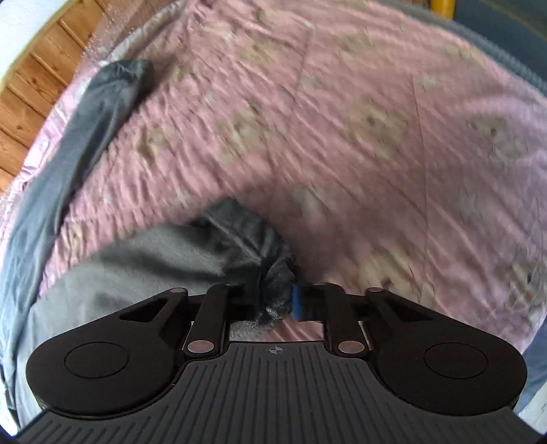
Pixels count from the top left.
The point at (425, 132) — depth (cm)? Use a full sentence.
The z-distance from the camera to the point at (425, 132) is 16.5 cm.
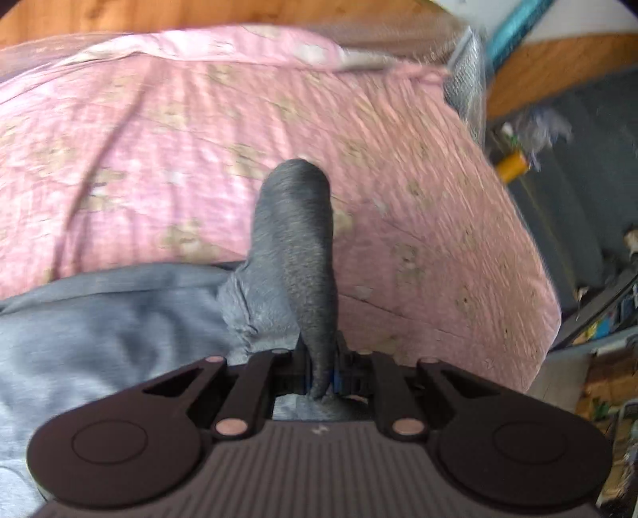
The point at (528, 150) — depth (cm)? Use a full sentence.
The z-distance from the camera to the point at (528, 150) is 120.7 cm.
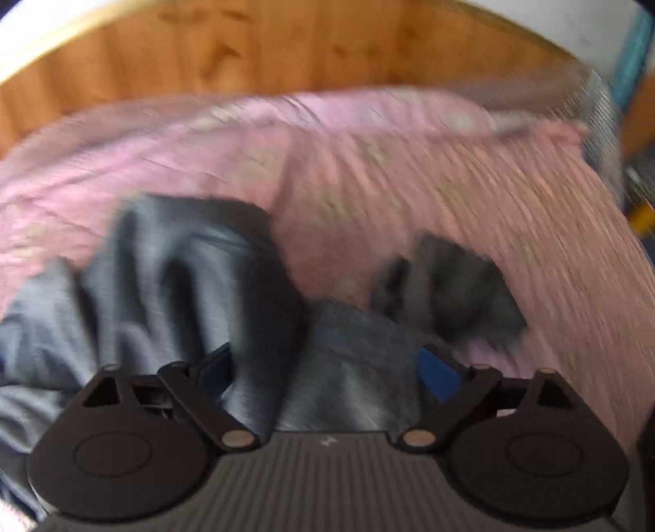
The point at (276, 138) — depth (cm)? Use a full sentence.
The z-distance from the camera to the point at (276, 138) is 32.8 cm.
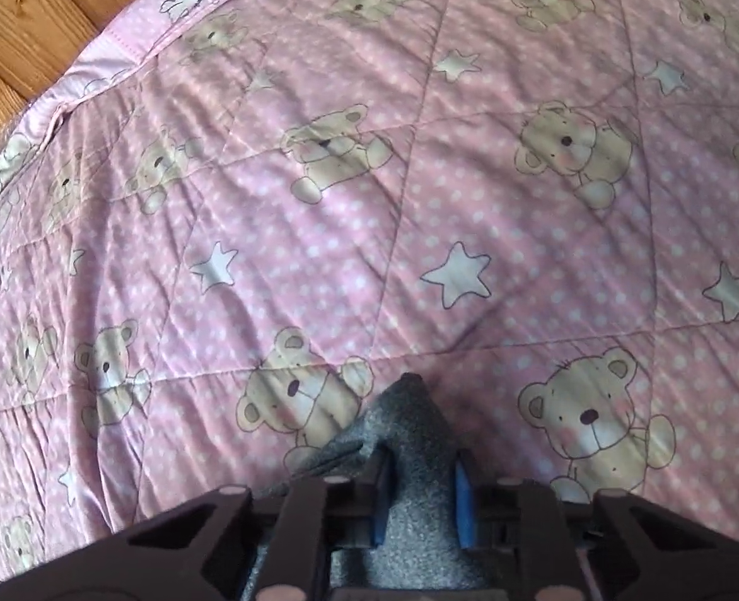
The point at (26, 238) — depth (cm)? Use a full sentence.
The z-distance from the camera to the point at (26, 238) is 29.6 cm.
